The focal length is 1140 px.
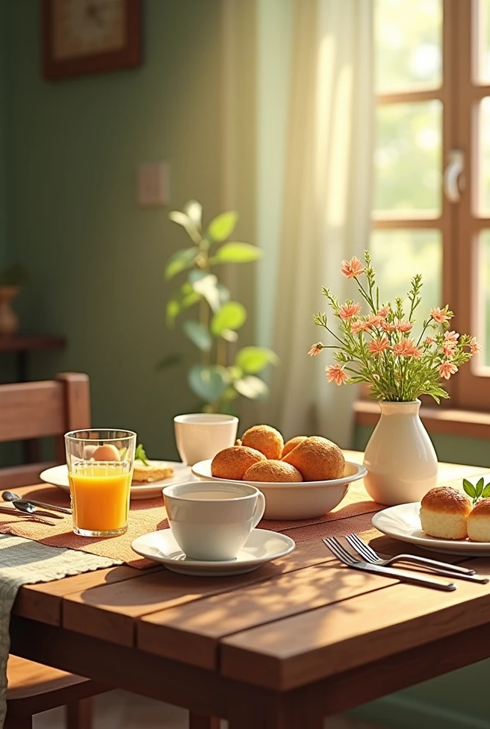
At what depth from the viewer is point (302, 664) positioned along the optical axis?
39.7 inches

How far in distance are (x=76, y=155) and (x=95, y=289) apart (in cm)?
40

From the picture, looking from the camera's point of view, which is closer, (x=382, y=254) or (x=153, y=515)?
(x=153, y=515)

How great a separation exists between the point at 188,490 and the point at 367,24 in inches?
68.8

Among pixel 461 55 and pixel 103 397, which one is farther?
pixel 103 397

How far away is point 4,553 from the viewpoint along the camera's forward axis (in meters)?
1.39

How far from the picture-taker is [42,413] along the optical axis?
2.15 metres

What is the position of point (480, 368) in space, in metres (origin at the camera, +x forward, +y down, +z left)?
(2.79, 0.01, -0.58)

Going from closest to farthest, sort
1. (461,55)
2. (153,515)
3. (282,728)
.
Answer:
1. (282,728)
2. (153,515)
3. (461,55)

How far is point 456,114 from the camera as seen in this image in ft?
9.16

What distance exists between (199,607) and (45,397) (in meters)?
1.08

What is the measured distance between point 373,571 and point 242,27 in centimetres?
199

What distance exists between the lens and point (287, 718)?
1.04 m

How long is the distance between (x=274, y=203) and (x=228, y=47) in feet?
1.37

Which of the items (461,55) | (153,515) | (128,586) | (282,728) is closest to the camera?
(282,728)

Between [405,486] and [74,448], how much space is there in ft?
1.58

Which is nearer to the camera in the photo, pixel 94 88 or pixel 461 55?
pixel 461 55

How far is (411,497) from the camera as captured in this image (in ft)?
5.41

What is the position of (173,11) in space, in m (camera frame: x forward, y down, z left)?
(3.08, -0.95, 0.19)

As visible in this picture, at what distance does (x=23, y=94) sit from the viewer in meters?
3.49

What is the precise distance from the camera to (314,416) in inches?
114

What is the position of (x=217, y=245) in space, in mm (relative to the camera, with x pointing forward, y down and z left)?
(3024, -316, 72)

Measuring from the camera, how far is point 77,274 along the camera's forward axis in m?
3.39
